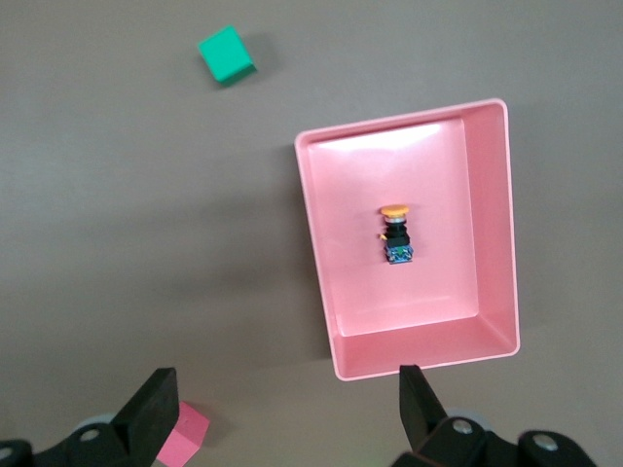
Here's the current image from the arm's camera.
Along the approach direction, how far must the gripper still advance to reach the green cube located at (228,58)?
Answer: 12.7 in.
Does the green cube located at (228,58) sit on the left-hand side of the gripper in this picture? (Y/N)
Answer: Y.
